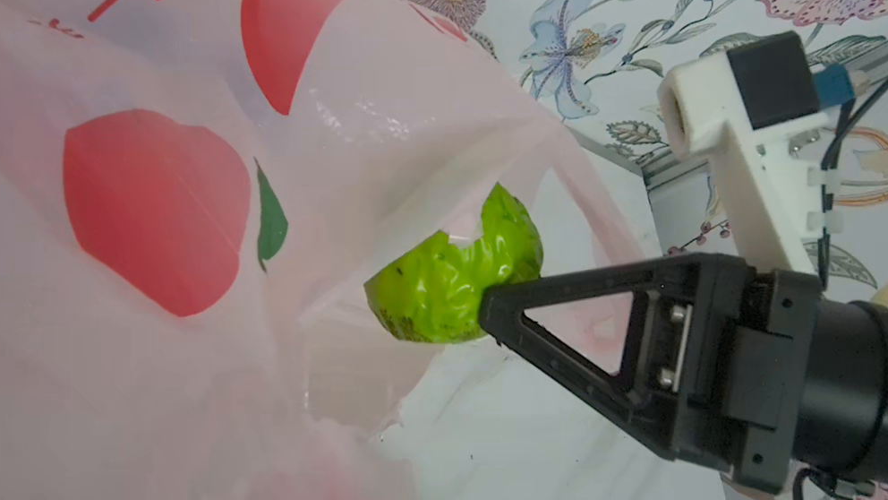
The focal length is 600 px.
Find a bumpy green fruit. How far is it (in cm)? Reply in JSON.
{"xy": [425, 295], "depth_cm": 22.9}
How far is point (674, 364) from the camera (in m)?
0.21
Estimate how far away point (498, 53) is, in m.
0.67
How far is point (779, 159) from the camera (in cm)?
21.9
